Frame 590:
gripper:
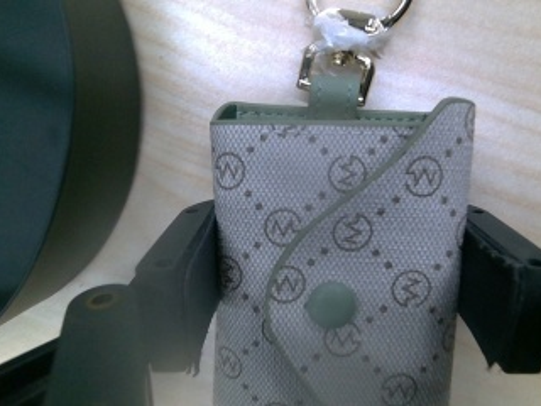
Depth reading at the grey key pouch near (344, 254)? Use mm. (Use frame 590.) Approximately 76 millimetres.
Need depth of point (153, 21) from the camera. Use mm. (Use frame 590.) Approximately 103 millimetres.
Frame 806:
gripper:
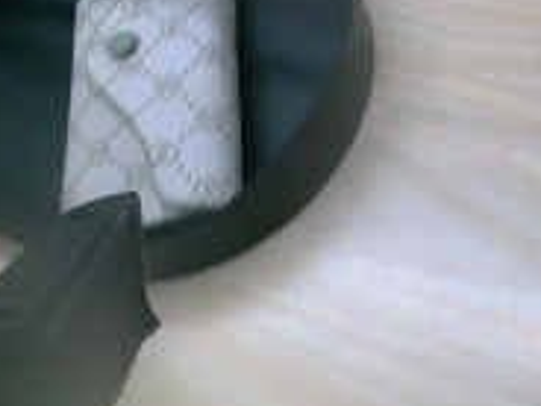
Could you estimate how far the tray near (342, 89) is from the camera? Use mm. Approximately 185 millimetres.
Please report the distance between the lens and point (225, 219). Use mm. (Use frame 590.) Approximately 77 millimetres.
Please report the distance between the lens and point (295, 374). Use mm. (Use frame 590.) Approximately 88 millimetres.
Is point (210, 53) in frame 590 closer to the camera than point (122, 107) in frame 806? Yes.
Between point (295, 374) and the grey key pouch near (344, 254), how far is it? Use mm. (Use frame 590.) Approximately 35 millimetres.
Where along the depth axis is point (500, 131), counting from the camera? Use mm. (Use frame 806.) Approximately 186 millimetres.
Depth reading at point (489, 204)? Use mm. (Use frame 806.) Approximately 178 millimetres.
